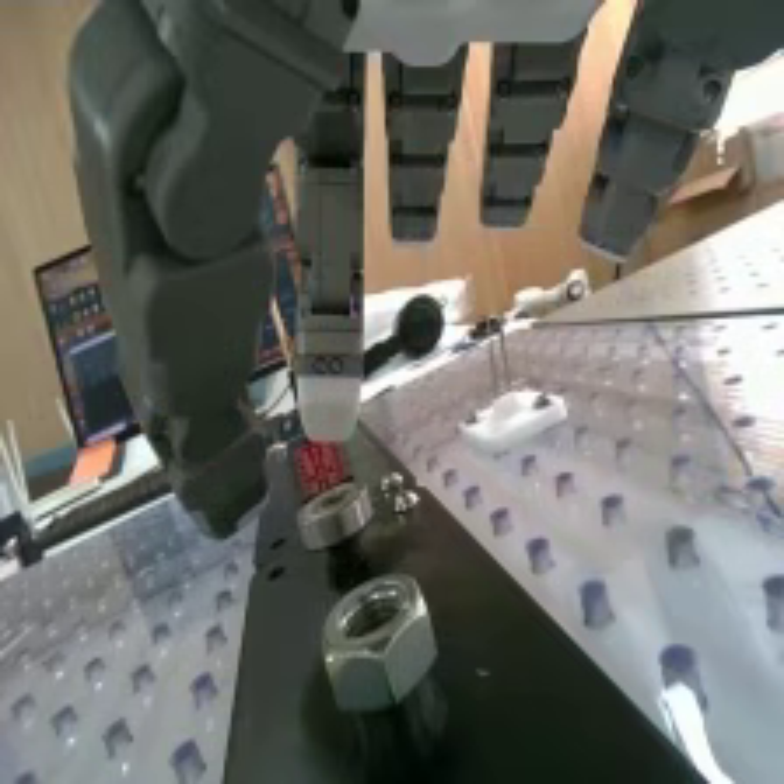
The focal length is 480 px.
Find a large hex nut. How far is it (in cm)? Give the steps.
Pixel: (379, 642)
Edge pixels: (327, 657), (432, 631)
Apparent size = √((432 - 327)² + (657 - 631)²) = 108 px
Actual size ≈ 1.8 cm
Depth = focal length · actual size / apparent size = 480 · 1.8 / 108 = 8.0 cm
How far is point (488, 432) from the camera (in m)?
0.211
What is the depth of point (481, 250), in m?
2.754
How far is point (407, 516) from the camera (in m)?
0.165
